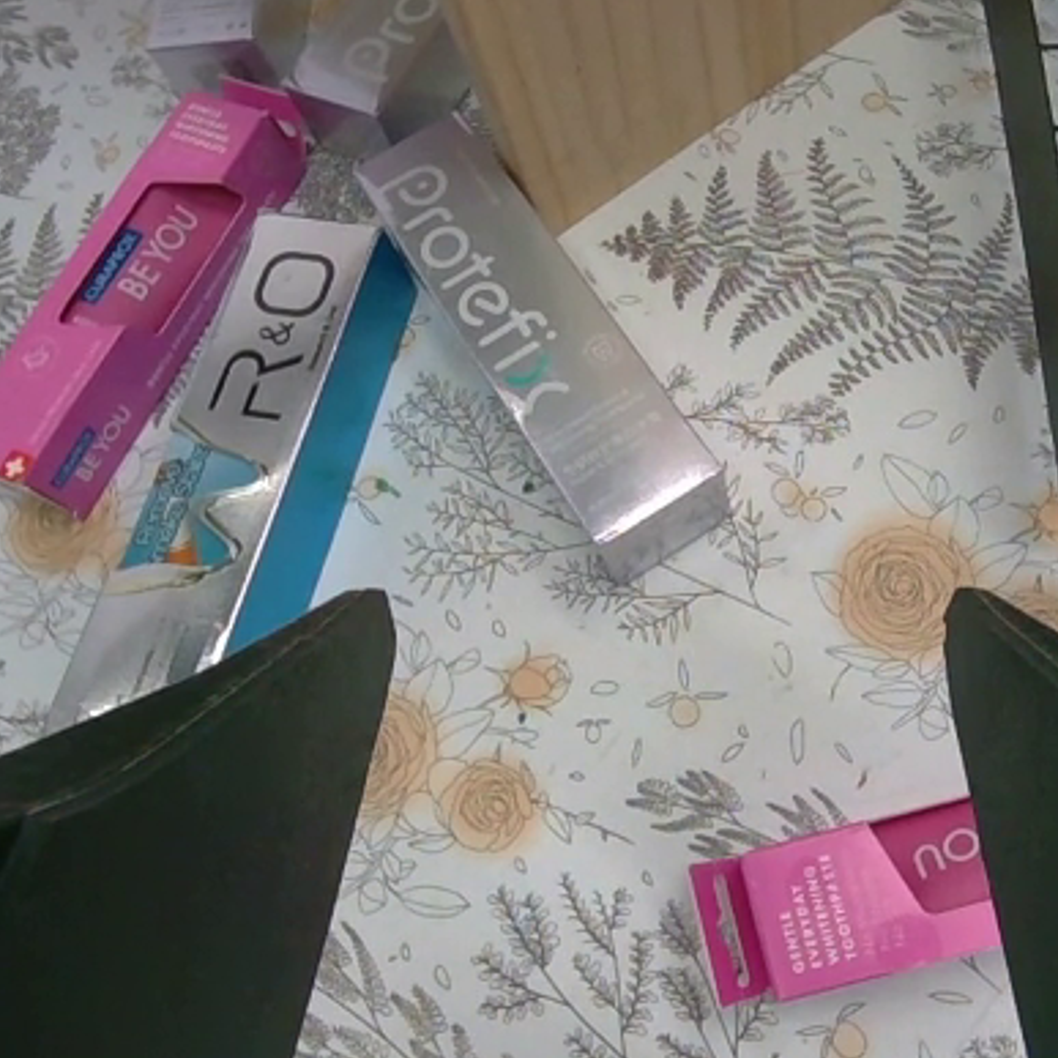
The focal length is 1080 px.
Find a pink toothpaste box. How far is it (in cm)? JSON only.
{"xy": [61, 408], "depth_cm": 35.1}
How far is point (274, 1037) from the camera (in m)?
0.108
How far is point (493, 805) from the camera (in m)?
0.320
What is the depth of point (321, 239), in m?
0.357
